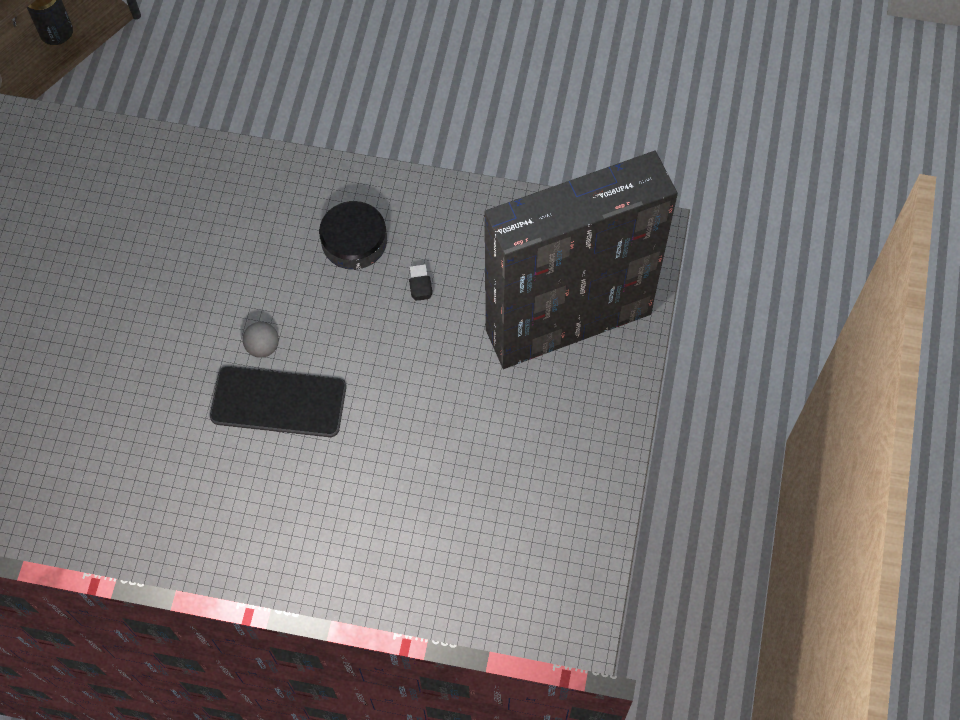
[request] Find the distance between the can located at column 353, row 235 and the camera. Use cm.
[reply] 194 cm
[request] Camera distance of the plug located at column 420, row 283, in cm?
[reply] 193 cm
[request] What is the depth value of the box located at column 576, row 258, in cm?
[reply] 169 cm
[request] Could you estimate how far the ball located at column 260, row 339 is from the camera, in cm?
[reply] 187 cm
[request] Judge whether the spot at column 578, row 197 lies more than 400 cm away from the camera. Reply YES or NO.
[reply] NO
[request] Along the optical axis, what's the offset from the spot at column 451, row 682 to the spot at column 6, row 449, in cm?
[reply] 33 cm
[request] For this image, determine the depth of the spot at column 674, row 349. Use cm.
[reply] 273 cm
[request] Estimate how far the spot at column 595, row 289 lies from the ball located at column 260, row 339 in the physical scene. Use cm.
[reply] 42 cm
